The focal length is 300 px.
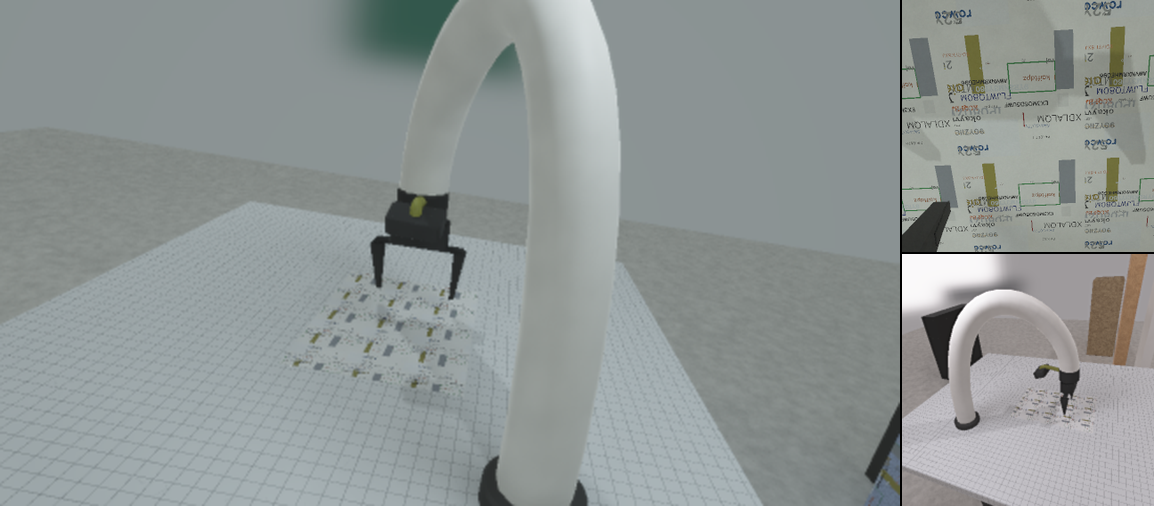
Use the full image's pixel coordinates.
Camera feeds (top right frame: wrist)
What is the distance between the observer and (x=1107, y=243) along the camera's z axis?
0.183 metres

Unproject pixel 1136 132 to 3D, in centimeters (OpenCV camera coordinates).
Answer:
(5.6, 0.3, 15.5)

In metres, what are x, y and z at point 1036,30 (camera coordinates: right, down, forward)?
(0.004, -0.044, 0.137)

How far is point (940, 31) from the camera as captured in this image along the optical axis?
0.140 metres

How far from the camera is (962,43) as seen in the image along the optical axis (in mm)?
141

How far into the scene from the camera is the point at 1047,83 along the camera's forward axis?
14.7 cm

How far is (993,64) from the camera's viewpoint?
5.68 inches

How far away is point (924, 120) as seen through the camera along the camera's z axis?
157 mm

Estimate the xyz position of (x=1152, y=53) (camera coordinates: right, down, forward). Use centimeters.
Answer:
(5.9, -3.4, 13.9)

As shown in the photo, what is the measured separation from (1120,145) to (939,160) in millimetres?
97

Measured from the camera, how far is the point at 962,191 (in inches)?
6.80

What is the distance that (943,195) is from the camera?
17.4cm

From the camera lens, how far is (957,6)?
5.32 inches
